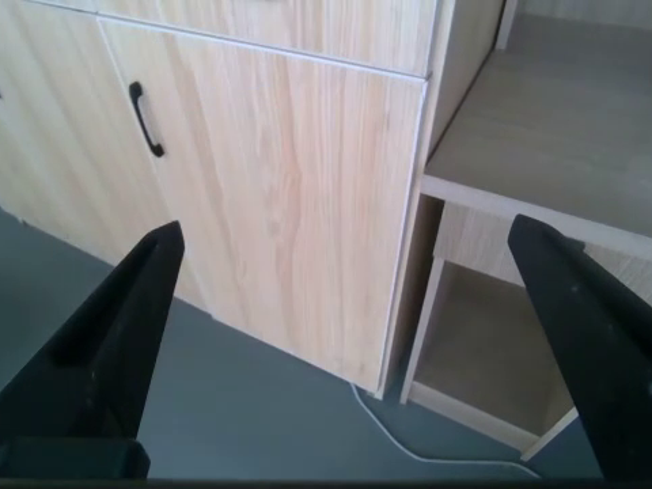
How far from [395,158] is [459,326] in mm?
628

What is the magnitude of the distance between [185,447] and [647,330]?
1.09m

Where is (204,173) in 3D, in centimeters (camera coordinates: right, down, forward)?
(-19.3, -11.2, 70.3)

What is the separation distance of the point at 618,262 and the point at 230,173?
1.667ft

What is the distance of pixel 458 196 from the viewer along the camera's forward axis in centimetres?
51.4

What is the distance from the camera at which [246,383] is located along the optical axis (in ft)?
3.58

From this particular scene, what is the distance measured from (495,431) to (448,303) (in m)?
0.29

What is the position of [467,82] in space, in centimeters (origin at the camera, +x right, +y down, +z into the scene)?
(18.5, -21.2, 59.9)

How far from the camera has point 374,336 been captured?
811 millimetres

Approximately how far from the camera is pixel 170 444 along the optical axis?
1010 mm

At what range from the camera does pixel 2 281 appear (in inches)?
53.86

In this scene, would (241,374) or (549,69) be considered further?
(241,374)

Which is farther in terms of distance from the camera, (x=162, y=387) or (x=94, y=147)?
(x=162, y=387)

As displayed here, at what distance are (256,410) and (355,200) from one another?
2.215 feet

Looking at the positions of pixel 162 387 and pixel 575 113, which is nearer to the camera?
pixel 575 113

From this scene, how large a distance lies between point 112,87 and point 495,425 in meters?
0.95

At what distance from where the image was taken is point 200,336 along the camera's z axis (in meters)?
1.17

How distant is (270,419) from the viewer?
1036 millimetres

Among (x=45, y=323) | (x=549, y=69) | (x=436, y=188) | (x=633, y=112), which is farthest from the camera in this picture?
(x=45, y=323)

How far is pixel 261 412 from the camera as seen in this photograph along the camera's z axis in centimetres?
104.8

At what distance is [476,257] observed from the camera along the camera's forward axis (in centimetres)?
58.3

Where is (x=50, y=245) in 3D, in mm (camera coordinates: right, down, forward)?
(-920, 3, 1444)

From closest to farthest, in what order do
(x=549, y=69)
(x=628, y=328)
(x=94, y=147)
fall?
(x=628, y=328)
(x=549, y=69)
(x=94, y=147)
